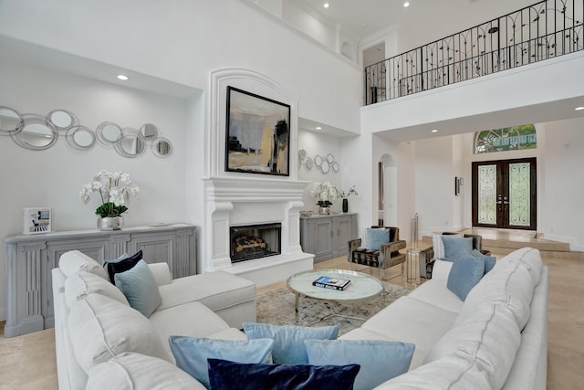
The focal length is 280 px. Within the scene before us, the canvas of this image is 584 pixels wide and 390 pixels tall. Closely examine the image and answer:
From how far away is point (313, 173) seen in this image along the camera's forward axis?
6.41m

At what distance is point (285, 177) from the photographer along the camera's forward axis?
5.02m

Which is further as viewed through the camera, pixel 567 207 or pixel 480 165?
pixel 480 165

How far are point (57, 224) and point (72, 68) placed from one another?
189 cm

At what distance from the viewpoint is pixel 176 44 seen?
375 centimetres

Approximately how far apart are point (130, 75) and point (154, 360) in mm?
3682

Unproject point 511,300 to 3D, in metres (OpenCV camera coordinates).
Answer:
(1.04, 0.50, 1.32)

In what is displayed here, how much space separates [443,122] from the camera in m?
5.60

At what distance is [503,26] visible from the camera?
7652mm

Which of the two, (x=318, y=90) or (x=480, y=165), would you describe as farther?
(x=480, y=165)

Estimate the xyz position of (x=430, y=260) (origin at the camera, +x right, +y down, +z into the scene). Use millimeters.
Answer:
(1833, 871, 3695)

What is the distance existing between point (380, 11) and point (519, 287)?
22.8ft

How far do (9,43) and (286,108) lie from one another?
11.6ft

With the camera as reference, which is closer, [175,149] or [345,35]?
[175,149]

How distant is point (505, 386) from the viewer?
34.6 inches

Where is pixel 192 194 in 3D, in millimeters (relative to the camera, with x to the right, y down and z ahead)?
(-1540, -14, 4297)

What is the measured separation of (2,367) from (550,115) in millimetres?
8160

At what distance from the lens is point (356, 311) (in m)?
3.29

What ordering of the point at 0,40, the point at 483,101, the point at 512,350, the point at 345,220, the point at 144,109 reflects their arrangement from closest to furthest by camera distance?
the point at 512,350 < the point at 0,40 < the point at 144,109 < the point at 483,101 < the point at 345,220

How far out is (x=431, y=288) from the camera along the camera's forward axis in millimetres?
2709

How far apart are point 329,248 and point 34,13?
220 inches

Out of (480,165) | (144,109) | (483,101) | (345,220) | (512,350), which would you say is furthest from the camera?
(480,165)

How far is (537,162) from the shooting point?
319 inches
